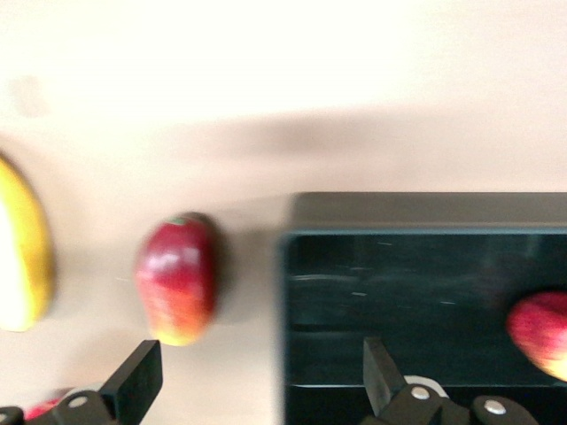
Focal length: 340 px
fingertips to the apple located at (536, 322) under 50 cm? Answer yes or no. Yes
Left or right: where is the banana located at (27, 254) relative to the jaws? Left
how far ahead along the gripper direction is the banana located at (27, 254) 12.5 cm
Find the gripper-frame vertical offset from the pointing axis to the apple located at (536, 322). Down by 4.3 cm
